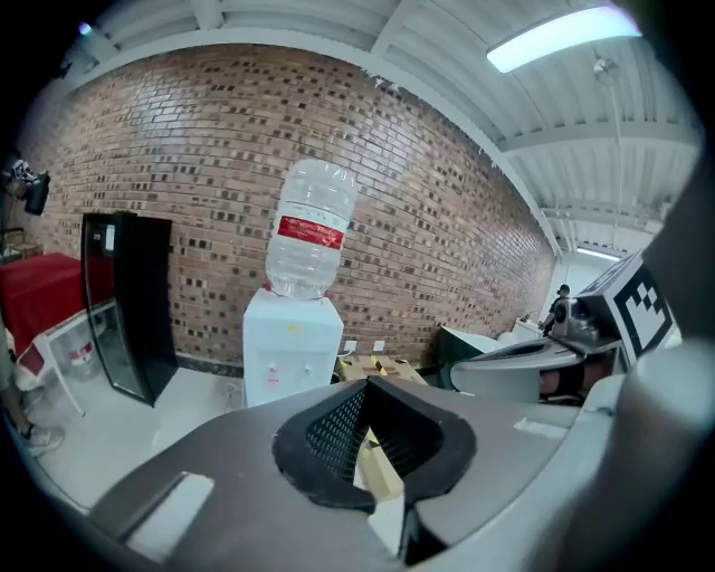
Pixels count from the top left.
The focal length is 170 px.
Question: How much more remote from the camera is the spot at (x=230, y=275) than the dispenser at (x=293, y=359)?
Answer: Close to 14.0 inches.

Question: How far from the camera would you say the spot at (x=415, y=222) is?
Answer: I'd estimate 43.4 inches.

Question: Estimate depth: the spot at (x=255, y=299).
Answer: Around 19.0 inches.

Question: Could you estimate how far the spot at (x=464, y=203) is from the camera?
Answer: The camera is 47.4 inches from the spot at (x=464, y=203).

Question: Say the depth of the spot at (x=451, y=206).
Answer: Around 46.0 inches.

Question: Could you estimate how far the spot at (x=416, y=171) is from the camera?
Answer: I'd say 39.3 inches.

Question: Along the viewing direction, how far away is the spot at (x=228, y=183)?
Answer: I'd estimate 27.0 inches.

